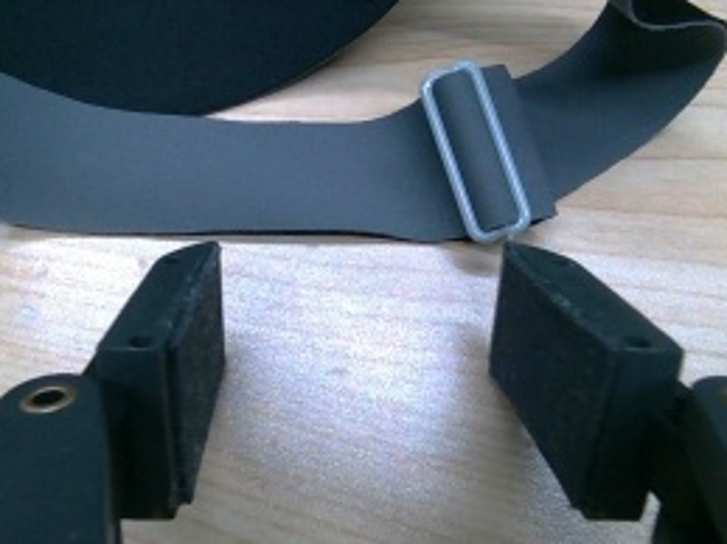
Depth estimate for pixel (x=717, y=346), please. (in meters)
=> 0.120 m
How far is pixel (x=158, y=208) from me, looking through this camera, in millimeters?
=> 123 mm
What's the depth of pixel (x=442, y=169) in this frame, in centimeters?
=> 12.8 cm
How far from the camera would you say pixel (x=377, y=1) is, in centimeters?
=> 13.7 cm
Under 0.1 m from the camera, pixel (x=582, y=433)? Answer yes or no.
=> Yes
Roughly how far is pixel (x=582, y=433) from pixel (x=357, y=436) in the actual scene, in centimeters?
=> 4.1 cm
